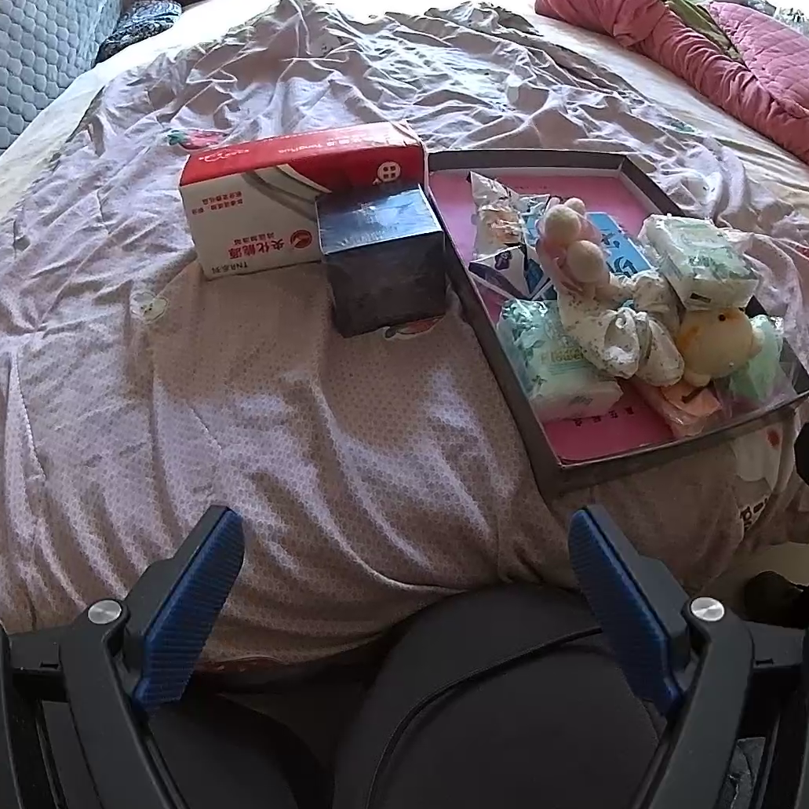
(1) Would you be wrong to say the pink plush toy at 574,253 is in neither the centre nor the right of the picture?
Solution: yes
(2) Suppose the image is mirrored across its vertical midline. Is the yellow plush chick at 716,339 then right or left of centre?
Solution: left
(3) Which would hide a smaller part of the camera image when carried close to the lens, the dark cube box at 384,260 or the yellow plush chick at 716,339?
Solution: the yellow plush chick
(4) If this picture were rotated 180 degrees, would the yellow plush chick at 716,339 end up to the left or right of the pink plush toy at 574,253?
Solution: left
